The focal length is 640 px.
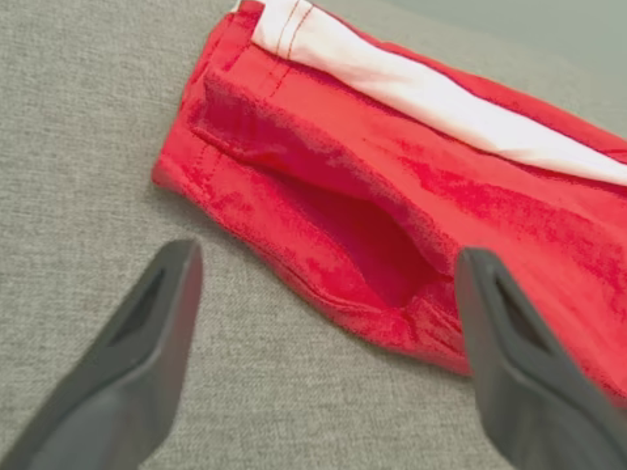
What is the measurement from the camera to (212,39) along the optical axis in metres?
0.252

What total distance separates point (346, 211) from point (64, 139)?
0.286ft

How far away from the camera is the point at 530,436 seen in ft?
0.247

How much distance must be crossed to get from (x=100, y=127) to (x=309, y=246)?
0.076m

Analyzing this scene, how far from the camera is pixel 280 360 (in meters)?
0.173

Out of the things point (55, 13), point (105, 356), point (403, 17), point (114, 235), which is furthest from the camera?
point (403, 17)

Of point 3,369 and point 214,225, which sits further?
point 214,225

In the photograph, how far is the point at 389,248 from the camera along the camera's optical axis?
193 mm

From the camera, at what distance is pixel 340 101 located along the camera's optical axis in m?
0.248

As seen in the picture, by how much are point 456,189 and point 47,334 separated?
14.5 centimetres

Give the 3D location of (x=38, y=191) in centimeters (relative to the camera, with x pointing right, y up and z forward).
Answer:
(-7.5, 1.2, 17.4)

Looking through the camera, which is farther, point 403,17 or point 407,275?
point 403,17

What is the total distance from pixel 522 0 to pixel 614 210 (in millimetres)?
594

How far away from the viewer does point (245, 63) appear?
233 millimetres

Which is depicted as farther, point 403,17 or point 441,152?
point 403,17

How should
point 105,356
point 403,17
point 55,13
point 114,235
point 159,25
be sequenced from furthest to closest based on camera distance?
point 403,17, point 159,25, point 55,13, point 114,235, point 105,356

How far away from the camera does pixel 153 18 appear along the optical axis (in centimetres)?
25.1

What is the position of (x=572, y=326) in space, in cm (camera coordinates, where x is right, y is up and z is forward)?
(7.7, -2.8, 19.3)

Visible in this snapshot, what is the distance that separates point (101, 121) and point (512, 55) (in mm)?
290

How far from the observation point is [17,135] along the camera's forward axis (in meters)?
0.183

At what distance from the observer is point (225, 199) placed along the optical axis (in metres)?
0.184

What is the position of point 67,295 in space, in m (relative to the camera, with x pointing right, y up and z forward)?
(-0.061, -0.015, 0.159)

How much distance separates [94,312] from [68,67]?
0.313ft
